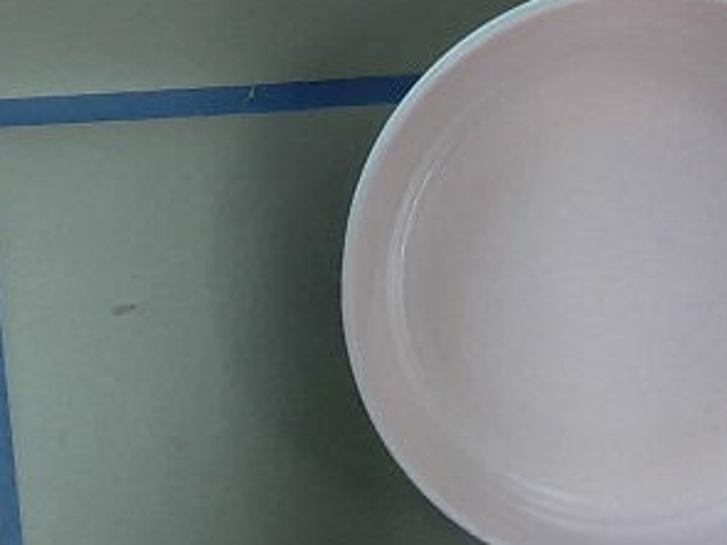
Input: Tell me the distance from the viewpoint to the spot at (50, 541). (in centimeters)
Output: It's about 43.5 centimeters away.
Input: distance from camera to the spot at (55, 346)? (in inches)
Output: Close to 16.6 inches.
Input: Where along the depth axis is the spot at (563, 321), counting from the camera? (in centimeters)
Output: Somewhere near 42.0 centimeters.
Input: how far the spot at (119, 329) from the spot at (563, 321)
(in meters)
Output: Close to 0.163 meters.
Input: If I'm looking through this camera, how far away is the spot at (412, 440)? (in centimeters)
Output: The spot at (412, 440) sits about 41.0 centimeters away.
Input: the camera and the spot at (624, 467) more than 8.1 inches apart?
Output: yep
